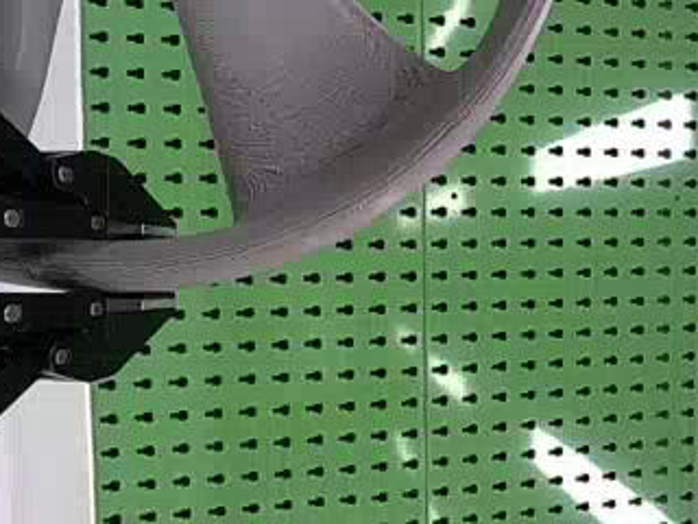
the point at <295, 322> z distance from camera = 712 mm
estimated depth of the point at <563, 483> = 724 mm
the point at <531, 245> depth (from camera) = 718 mm
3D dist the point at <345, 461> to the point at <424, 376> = 176 mm
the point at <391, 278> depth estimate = 723 mm
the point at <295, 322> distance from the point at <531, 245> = 379 mm
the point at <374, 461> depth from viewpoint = 714 mm
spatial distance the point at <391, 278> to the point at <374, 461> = 281 mm
